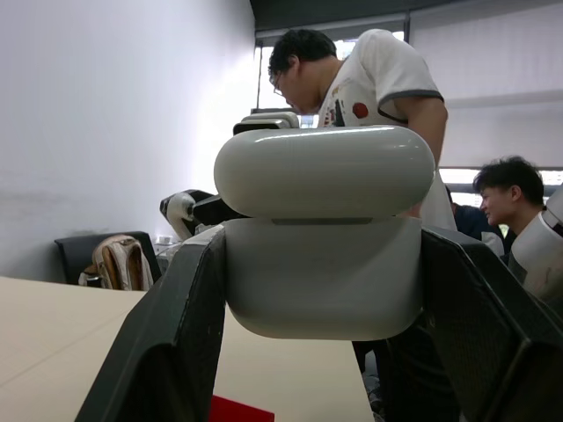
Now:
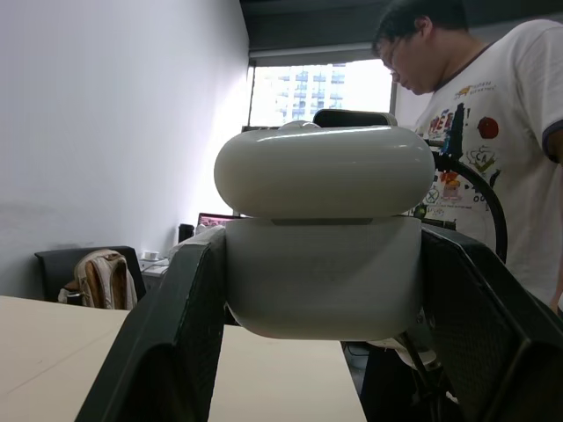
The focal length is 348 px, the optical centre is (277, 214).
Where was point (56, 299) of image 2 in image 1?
[77, 282]
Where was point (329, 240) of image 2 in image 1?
moved
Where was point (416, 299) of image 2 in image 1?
on the gripper
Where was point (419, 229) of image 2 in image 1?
on the gripper
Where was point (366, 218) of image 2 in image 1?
on the gripper
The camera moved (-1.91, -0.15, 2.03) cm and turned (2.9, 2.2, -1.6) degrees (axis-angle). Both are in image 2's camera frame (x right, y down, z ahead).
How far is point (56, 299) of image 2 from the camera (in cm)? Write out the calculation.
Same point in image 1: (77, 282)
Lens distortion: small
Without the rotation = (77, 282) rotated by (-2.9, -2.2, 1.6) degrees = (54, 296)
Shift in y = 296 - 299 = -3 px, too small to triangulate
Depth: about 104.7 cm
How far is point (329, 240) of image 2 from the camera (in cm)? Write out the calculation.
Same point in image 1: it moved, so can't triangulate
Depth: about 8.8 cm
